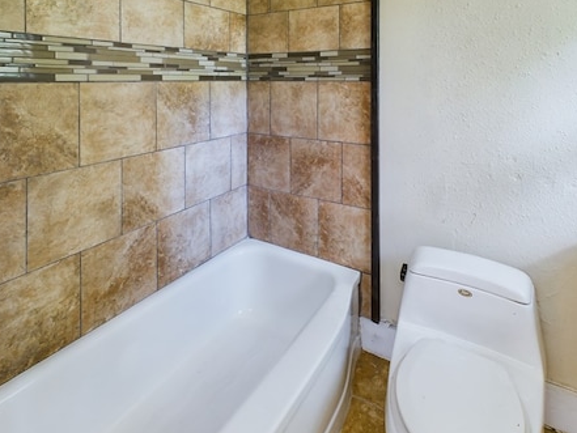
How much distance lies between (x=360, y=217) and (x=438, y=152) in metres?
0.47

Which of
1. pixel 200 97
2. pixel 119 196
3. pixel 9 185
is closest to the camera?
pixel 9 185

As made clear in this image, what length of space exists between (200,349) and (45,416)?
69 centimetres

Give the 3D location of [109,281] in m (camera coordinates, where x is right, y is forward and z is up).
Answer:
(-0.69, 1.55, -0.25)

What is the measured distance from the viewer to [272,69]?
2052 mm

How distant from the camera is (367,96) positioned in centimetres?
178

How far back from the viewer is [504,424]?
3.47 feet

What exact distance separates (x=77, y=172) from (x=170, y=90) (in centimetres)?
55

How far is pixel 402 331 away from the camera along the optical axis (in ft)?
4.89

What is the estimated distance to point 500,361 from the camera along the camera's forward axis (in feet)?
4.36

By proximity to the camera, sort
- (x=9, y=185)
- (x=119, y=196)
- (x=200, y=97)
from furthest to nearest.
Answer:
(x=200, y=97), (x=119, y=196), (x=9, y=185)

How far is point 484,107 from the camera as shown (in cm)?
152

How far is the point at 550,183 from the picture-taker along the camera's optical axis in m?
1.43

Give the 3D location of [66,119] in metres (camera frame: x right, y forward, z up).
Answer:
(-0.74, 1.38, 0.32)

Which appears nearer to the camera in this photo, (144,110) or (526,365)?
(526,365)

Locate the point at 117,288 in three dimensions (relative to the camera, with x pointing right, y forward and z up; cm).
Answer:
(-67, 158, -29)

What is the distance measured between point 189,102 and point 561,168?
1.55m

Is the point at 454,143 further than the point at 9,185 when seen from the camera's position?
Yes

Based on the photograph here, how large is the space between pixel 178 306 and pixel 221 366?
1.11ft

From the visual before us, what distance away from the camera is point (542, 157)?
1.43 m

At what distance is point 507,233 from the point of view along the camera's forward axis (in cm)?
154

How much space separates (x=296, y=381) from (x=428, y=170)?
1043mm

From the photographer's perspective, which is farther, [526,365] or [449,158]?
[449,158]
